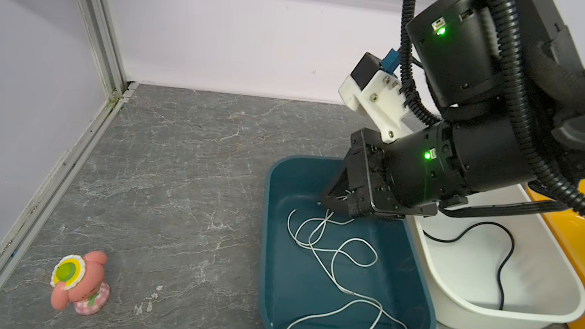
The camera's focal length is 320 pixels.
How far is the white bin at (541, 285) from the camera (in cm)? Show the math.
Physical size ≈ 16.8 cm
Opposite edges: (423, 273), (577, 275)
Apparent size = sqrt((577 - 423)^2 + (275 - 273)^2) = 154 px
Distance = focal length * physical size / apparent size = 320 * 16.8 / 154 = 34.9 cm
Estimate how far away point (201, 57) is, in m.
0.635
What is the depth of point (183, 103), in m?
0.607
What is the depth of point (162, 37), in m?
0.613
